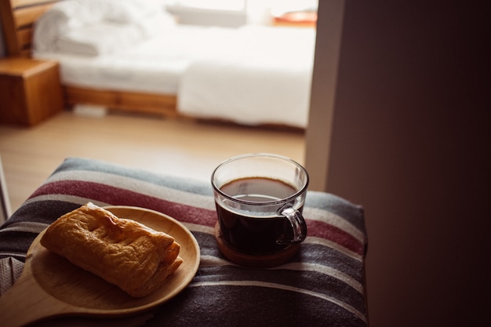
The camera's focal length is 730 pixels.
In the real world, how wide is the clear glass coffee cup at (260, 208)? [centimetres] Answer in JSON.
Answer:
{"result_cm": 7.9}
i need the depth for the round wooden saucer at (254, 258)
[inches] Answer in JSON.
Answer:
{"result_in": 26.0}
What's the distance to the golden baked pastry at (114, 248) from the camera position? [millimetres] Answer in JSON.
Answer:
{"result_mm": 621}
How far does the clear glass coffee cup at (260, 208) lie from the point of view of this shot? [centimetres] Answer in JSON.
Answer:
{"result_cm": 65.0}
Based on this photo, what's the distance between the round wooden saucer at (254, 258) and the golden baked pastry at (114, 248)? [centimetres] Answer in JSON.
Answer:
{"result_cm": 12.7}
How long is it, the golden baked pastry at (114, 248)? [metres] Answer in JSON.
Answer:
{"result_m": 0.112}
